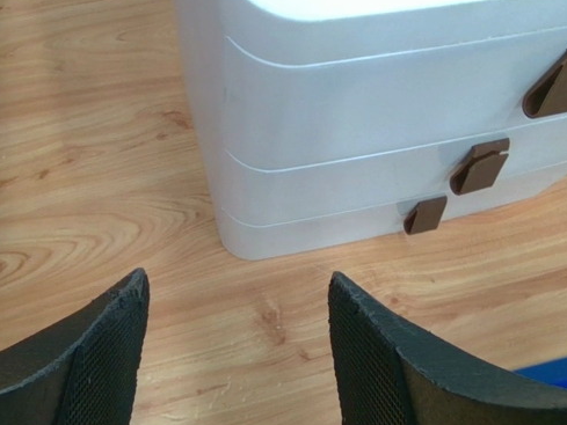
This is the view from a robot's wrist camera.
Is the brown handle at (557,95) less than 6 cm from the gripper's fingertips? No
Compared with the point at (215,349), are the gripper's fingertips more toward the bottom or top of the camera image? Top
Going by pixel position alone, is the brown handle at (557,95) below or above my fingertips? Above
